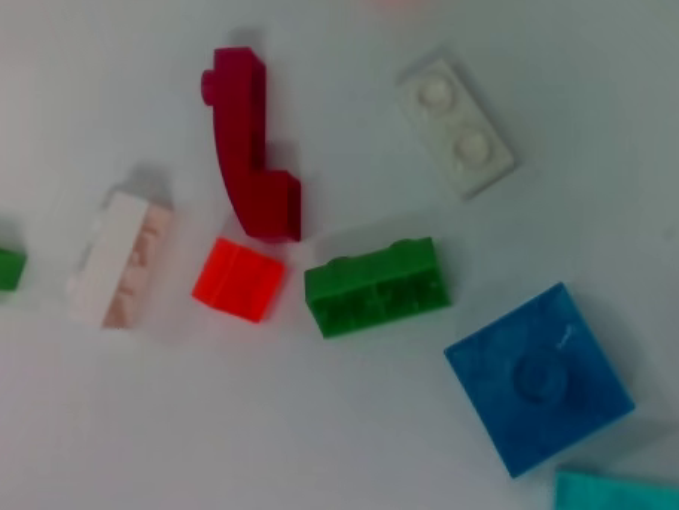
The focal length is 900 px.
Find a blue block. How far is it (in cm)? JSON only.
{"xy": [535, 375], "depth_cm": 20.3}
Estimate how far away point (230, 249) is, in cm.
21.3
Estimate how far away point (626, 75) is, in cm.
22.6
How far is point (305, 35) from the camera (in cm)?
23.5
